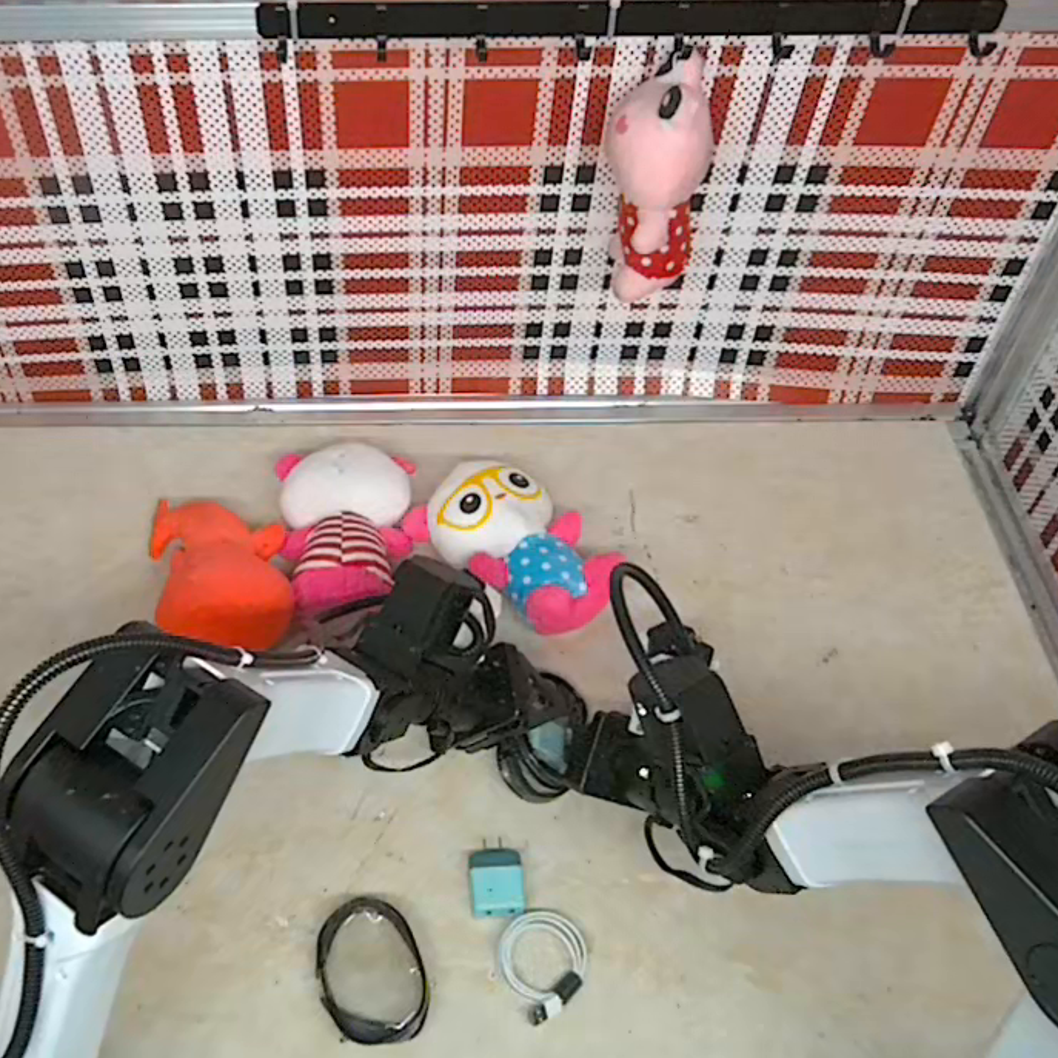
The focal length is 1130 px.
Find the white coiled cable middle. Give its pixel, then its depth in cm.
(547, 1004), 82.8 cm
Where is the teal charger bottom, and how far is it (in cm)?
(498, 880), 88.2 cm
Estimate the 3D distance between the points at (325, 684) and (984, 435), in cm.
93.0
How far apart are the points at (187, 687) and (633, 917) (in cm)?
46.5
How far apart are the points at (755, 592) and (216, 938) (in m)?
0.585
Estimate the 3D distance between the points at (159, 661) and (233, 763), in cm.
7.1
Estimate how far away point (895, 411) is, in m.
1.269
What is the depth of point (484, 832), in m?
0.927
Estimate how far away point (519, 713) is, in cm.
87.6
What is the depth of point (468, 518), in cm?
104.8
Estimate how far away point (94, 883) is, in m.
0.547
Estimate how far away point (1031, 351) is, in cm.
117.3
